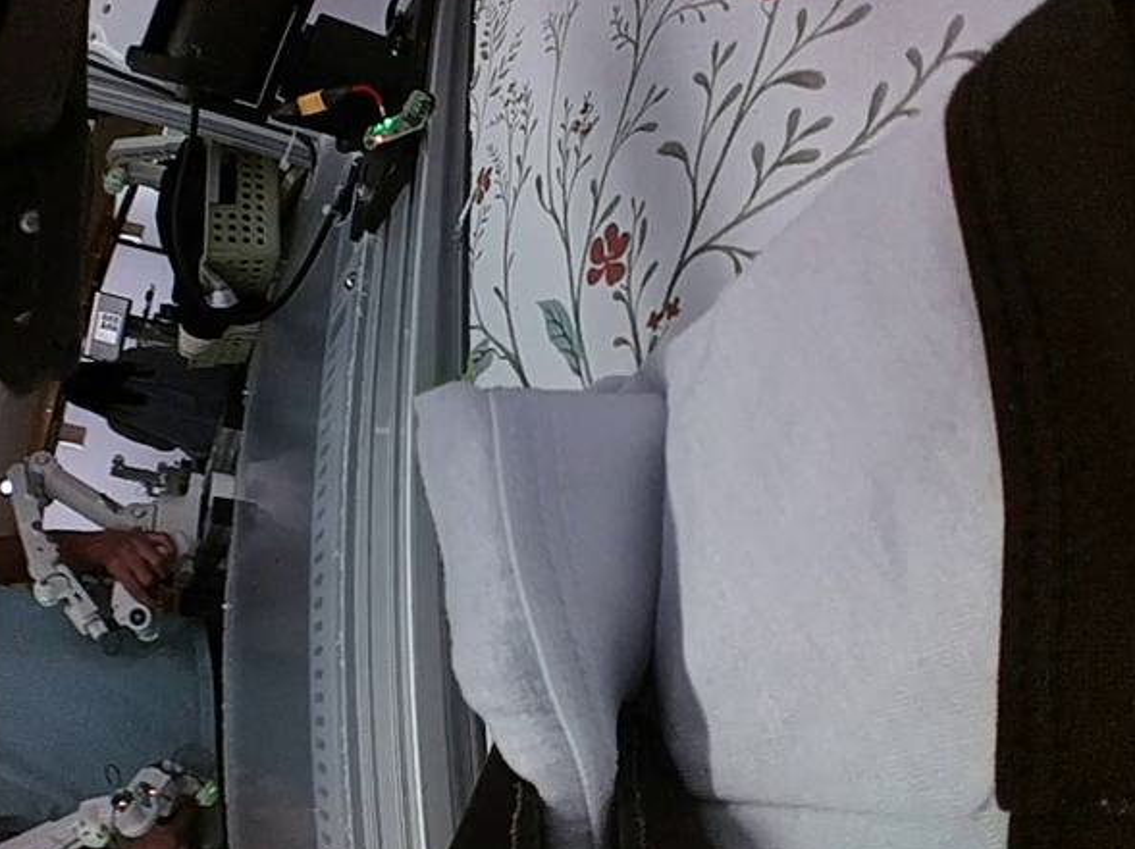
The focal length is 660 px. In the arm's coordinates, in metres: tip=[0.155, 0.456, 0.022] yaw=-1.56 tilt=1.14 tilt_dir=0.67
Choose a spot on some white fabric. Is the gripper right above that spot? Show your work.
White fabric: at (544, 480)
Where the gripper would land: (667, 731)
Error right in the picture ≈ 0.015 m, after correcting for the viewing angle (in raw pixels, the point is left of the landing spot)
Error up in the picture ≈ 0.038 m
Picture right, in the arm's axes = (cos(yaw), sin(yaw)) = (cos(-1.56), sin(-1.56)) = (0.011, -1.000)
Picture up, in the arm's axes = (-sin(yaw), cos(yaw)) = (1.000, 0.011)
Move = error right * picture right + error up * picture up = 0.015 * (0.011, -1.000) + 0.038 * (1.000, 0.011) = (0.038, -0.015) m
Goal = tip + move = (0.155, 0.456) + (0.038, -0.015) = (0.193, 0.441) m
Length of the move = sqrt(0.038^2 + (-0.015)^2) = 0.041 m
Lined up (within 0.02 m)? 0.041 >= 0.02, so no
